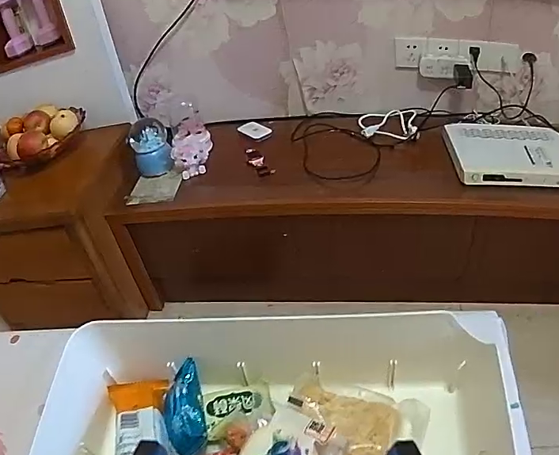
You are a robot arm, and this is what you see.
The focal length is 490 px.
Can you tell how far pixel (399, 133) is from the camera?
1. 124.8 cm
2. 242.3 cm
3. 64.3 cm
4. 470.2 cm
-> 1. 124.8 cm
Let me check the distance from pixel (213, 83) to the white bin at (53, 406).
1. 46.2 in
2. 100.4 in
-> 1. 46.2 in
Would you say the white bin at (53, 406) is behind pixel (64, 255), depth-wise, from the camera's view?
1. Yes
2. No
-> 2. No
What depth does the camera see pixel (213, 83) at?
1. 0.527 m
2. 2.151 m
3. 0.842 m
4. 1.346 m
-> 4. 1.346 m
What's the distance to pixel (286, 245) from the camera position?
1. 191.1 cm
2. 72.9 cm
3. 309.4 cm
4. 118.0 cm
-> 4. 118.0 cm
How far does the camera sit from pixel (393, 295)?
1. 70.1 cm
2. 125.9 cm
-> 2. 125.9 cm
